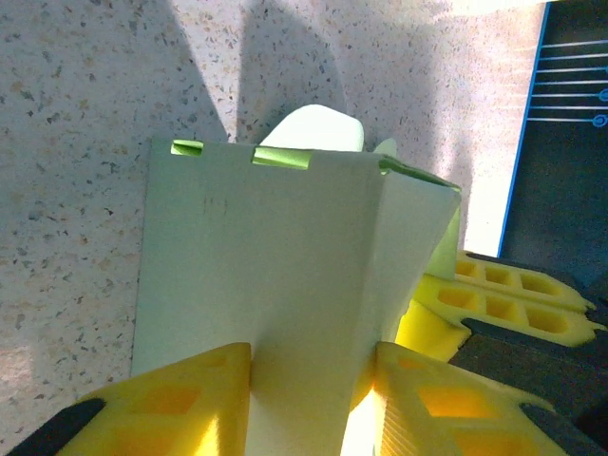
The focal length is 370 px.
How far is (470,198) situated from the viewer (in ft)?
1.441

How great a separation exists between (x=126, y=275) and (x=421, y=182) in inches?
4.43

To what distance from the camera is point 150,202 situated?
0.135 meters

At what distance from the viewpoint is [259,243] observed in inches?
3.54

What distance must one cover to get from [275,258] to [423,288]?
5.0cm

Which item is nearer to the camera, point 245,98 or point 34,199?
point 34,199

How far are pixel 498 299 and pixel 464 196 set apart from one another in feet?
1.116

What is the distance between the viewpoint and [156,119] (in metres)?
0.134

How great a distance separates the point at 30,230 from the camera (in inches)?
4.42

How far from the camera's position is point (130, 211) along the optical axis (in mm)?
135

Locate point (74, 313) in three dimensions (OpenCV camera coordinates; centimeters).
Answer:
(-7.9, 3.0, 12.7)

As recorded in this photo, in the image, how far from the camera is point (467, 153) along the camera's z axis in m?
0.400

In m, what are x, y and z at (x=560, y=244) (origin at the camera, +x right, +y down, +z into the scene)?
(0.424, 0.028, 0.607)

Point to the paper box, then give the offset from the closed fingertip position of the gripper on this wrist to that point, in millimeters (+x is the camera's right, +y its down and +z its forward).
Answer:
(256, 256), offset (-13, -27, -2)

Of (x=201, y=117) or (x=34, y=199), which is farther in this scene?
(x=201, y=117)

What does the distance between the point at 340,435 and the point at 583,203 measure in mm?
669

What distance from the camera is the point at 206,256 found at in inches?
4.23

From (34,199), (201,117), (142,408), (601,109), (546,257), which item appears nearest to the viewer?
(142,408)
